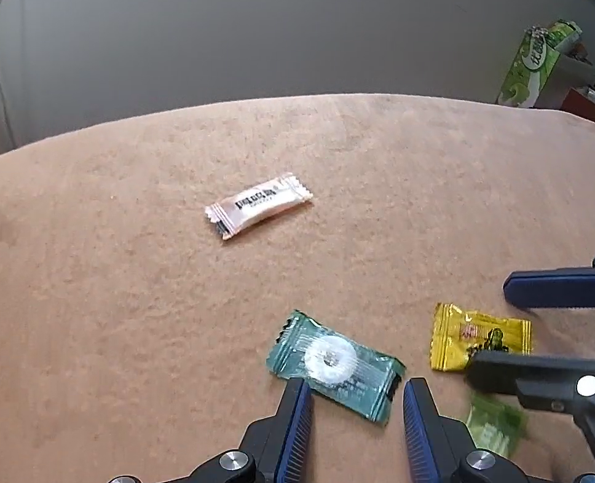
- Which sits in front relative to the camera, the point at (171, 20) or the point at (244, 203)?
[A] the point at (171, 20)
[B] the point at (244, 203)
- B
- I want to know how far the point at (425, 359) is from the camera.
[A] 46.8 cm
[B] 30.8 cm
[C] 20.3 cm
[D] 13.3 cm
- D
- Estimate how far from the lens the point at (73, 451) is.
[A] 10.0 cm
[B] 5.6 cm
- A
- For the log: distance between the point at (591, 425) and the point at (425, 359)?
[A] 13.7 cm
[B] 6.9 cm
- B
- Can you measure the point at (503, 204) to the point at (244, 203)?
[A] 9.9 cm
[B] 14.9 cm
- B
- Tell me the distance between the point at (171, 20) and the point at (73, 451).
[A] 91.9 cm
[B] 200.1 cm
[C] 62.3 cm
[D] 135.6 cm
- C
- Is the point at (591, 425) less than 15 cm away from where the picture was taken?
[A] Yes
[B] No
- A
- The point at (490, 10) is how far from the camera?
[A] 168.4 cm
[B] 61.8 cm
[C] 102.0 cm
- B
